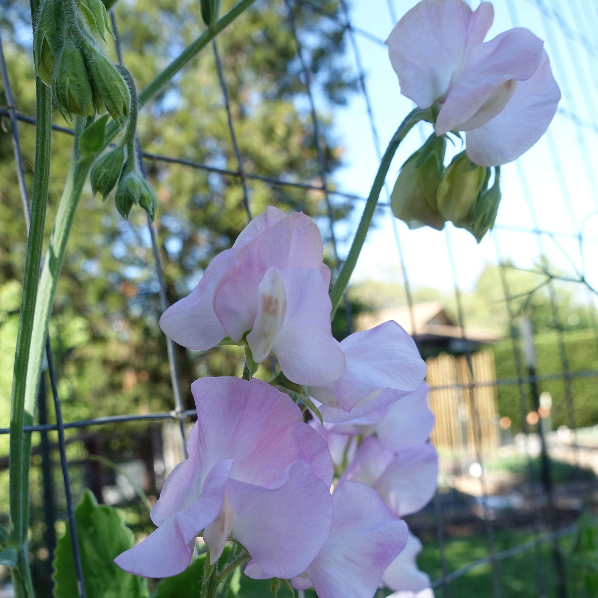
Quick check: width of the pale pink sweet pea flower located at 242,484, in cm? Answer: It's about 4.6 centimetres across.
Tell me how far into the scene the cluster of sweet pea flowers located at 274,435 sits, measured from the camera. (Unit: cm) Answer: 20.7 centimetres.
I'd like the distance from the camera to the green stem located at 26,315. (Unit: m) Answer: I'd say 0.262 metres.
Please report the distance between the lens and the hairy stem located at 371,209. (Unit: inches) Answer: It's 10.2 inches away.
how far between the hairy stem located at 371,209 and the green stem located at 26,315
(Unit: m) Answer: 0.100 metres or so.
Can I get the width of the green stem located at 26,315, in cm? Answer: About 0.3 centimetres, judging by the image.
